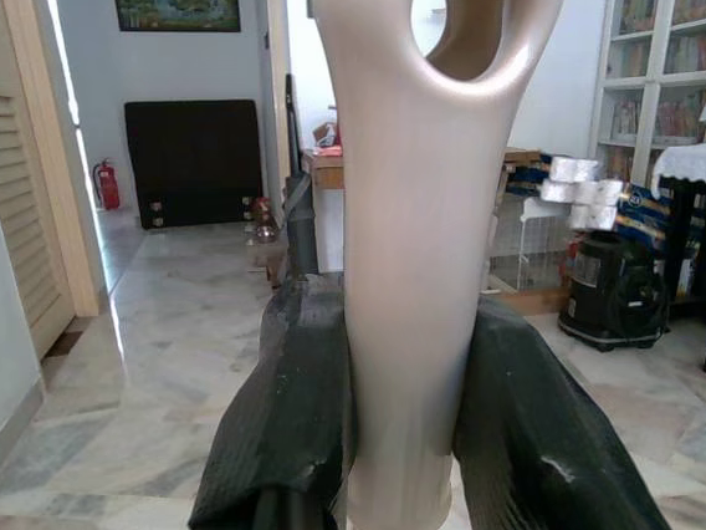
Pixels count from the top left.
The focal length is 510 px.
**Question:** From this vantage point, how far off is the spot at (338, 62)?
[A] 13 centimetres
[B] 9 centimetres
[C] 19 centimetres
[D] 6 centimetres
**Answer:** [D]

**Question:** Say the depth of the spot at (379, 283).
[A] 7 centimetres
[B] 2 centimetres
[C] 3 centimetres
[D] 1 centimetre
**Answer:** [A]

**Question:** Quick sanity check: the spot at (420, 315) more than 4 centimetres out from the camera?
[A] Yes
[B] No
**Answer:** [A]

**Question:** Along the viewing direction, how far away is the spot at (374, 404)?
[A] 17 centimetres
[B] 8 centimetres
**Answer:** [B]

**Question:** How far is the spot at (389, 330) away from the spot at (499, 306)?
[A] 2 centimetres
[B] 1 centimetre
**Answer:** [A]

